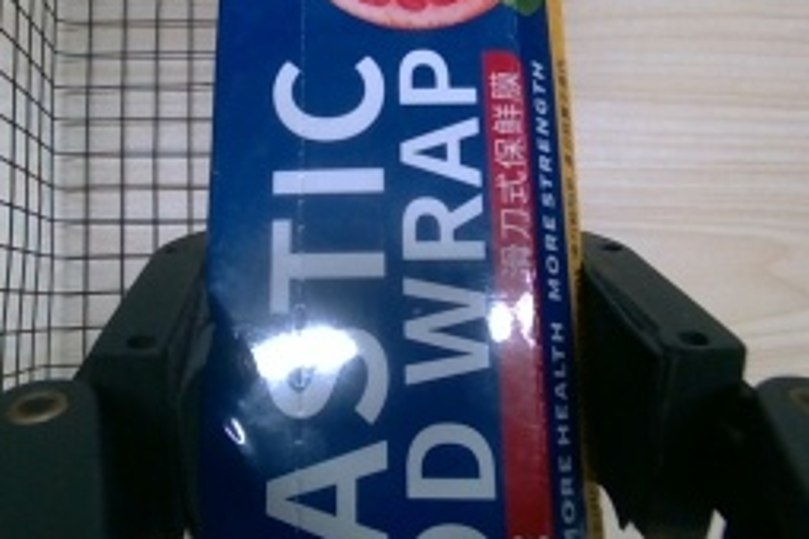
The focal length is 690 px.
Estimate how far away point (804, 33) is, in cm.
29.0
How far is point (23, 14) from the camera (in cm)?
25.8
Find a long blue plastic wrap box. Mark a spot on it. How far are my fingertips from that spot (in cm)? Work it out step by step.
Where the fingertips would meet: at (379, 283), depth: about 11.4 cm
Long blue plastic wrap box: at (385, 252), depth: about 8.3 cm
Forward = object depth - fingertip depth = 8.3 - 11.4 = -3.1 cm
Right of the fingertips: about -0.2 cm
Down from the fingertips: about -0.6 cm
Total distance = sqrt(forward^2 + right^2 + down^2) = sqrt((-3.1)^2 + (-0.2)^2 + (-0.6)^2) = 3.2 cm
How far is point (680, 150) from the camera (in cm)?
28.1
